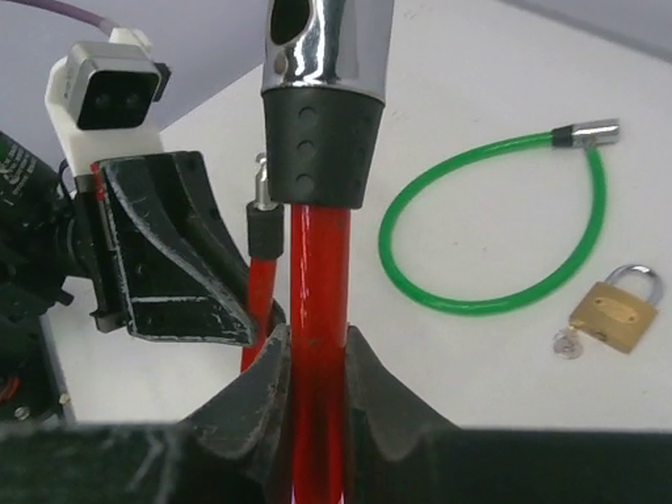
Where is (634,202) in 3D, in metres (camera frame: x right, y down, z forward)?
(0.264, -0.043, 0.456)

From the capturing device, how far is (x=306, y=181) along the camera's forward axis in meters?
0.099

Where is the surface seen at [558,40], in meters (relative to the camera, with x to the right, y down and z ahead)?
(0.261, -0.249, 0.614)

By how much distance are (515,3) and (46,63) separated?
0.629 m

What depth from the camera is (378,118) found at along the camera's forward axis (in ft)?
0.338

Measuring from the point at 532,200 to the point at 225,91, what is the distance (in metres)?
0.480

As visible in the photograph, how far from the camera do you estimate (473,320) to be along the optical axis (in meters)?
0.434

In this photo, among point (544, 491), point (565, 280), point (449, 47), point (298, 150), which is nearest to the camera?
point (544, 491)

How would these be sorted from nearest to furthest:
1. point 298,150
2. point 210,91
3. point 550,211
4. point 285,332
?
point 298,150, point 285,332, point 550,211, point 210,91

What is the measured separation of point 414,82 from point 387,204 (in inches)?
7.76

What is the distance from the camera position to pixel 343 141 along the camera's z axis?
0.098 meters

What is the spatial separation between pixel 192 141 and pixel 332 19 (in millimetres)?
656

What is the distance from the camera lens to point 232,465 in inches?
1.73

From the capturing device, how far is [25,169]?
0.308 m

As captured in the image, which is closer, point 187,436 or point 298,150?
point 187,436

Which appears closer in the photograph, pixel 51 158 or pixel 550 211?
pixel 550 211

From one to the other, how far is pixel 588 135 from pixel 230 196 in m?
0.390

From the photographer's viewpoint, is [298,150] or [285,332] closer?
[298,150]

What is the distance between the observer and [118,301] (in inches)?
11.27

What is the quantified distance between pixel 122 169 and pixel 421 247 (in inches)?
11.85

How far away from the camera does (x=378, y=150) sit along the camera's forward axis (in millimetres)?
590

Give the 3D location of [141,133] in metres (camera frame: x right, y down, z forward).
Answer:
(-0.116, -0.070, 0.303)

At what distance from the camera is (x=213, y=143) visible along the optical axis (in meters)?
0.690
